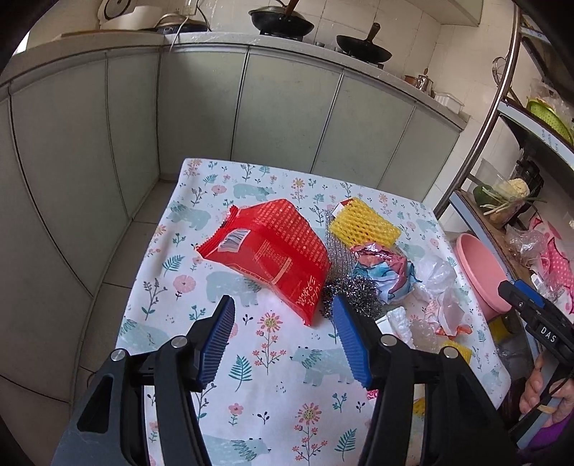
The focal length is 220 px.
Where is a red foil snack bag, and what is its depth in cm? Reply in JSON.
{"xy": [272, 254], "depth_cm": 18.6}
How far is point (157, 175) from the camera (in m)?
0.97
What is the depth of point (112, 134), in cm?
47.9
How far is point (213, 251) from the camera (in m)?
0.18
